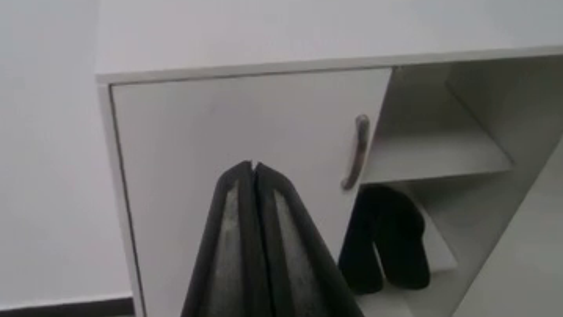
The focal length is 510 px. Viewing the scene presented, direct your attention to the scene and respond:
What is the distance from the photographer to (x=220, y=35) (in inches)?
16.38

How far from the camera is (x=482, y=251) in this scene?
762mm

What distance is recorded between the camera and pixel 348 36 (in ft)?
1.438

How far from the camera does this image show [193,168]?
1.474 ft

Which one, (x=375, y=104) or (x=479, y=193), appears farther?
(x=479, y=193)

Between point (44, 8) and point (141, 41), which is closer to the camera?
point (141, 41)

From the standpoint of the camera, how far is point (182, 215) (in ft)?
1.590

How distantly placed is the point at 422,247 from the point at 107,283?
584mm

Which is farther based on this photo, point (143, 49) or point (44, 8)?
point (44, 8)

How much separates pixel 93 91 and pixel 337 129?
14.80 inches

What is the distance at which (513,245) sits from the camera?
686 millimetres

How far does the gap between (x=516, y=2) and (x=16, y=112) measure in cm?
60.7

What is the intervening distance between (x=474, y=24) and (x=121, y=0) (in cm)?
31.1

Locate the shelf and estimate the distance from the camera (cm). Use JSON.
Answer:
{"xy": [436, 151], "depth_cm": 68.2}

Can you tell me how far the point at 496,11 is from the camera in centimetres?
51.4

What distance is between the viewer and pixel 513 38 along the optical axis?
1.551ft

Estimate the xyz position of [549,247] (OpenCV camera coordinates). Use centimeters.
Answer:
(31.7, 10.8, 65.5)

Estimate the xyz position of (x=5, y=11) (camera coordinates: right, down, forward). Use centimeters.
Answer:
(-33.0, -17.6, 59.1)
